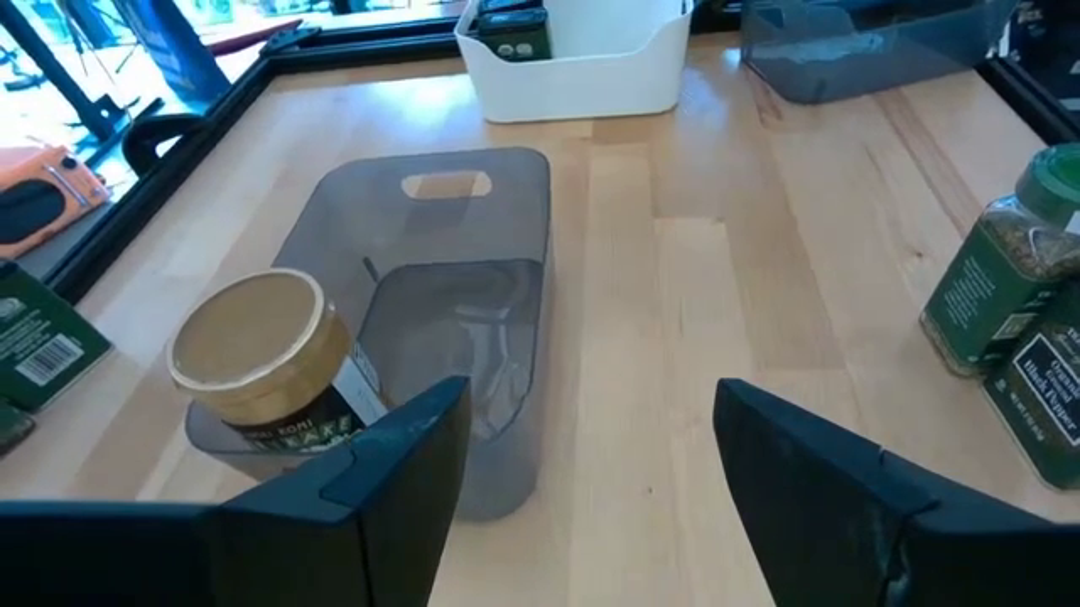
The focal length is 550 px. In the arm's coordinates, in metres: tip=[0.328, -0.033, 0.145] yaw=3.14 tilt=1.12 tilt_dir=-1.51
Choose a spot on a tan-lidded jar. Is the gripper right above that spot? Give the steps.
Tan-lidded jar: at (260, 346)
Spot straight below the gripper: below the image
Gap right in the image ~ -0.126 m
Gap up in the image ~ 0.071 m
Image right, in the arm's axes = (cos(yaw), sin(yaw)) = (cos(3.14), sin(3.14)) = (-1.000, 0.002)
Image up, in the arm's axes = (-sin(yaw), cos(yaw)) = (-0.002, -1.000)
Move = gap right * image right + gap up * image up = -0.126 * (-1.000, 0.002) + 0.071 * (-0.002, -1.000) = (0.126, -0.071) m
New position = tip + move = (0.328, -0.033) + (0.126, -0.071) = (0.454, -0.104) m
Distance to move = sqrt(0.126**2 + (-0.071)**2) = 0.145 m
Lined up (within 0.02 m)? 0.145 >= 0.02, so no
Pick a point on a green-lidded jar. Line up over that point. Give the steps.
Green-lidded jar: at (1015, 262)
Spot straight below the gripper: below the image
Gap right in the image ~ 0.180 m
Gap up in the image ~ 0.111 m
Image right, in the arm's axes = (cos(yaw), sin(yaw)) = (cos(3.14), sin(3.14)) = (-1.000, 0.002)
Image up, in the arm's axes = (-sin(yaw), cos(yaw)) = (-0.002, -1.000)
Move = gap right * image right + gap up * image up = 0.180 * (-1.000, 0.002) + 0.111 * (-0.002, -1.000) = (-0.180, -0.111) m
New position = tip + move = (0.328, -0.033) + (-0.180, -0.111) = (0.148, -0.144) m
Distance to move = sqrt((-0.180)**2 + (-0.111)**2) = 0.211 m
Already lined up (within 0.02 m)? 0.211 >= 0.02, so no
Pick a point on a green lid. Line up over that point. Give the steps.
Green lid: at (1048, 186)
Spot straight below the gripper: below the image
Gap right in the image ~ 0.181 m
Gap up in the image ~ 0.118 m
Image right, in the arm's axes = (cos(yaw), sin(yaw)) = (cos(3.14), sin(3.14)) = (-1.000, 0.002)
Image up, in the arm's axes = (-sin(yaw), cos(yaw)) = (-0.002, -1.000)
Move = gap right * image right + gap up * image up = 0.181 * (-1.000, 0.002) + 0.118 * (-0.002, -1.000) = (-0.181, -0.118) m
New position = tip + move = (0.328, -0.033) + (-0.181, -0.118) = (0.147, -0.151) m
Distance to move = sqrt((-0.181)**2 + (-0.118)**2) = 0.216 m
Already lined up (within 0.02 m)? 0.216 >= 0.02, so no
